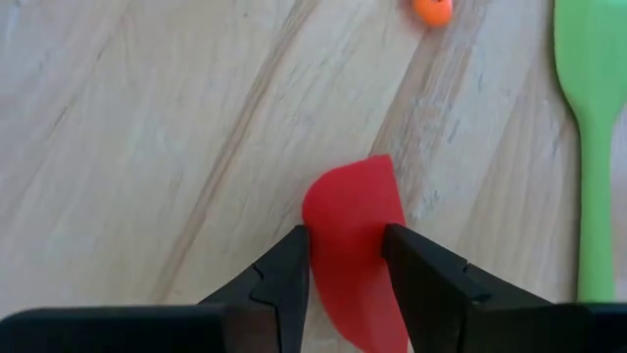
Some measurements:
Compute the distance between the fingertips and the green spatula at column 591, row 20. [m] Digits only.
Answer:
0.120
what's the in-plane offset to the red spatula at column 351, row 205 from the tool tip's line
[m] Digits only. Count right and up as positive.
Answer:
[0.001, 0.013]
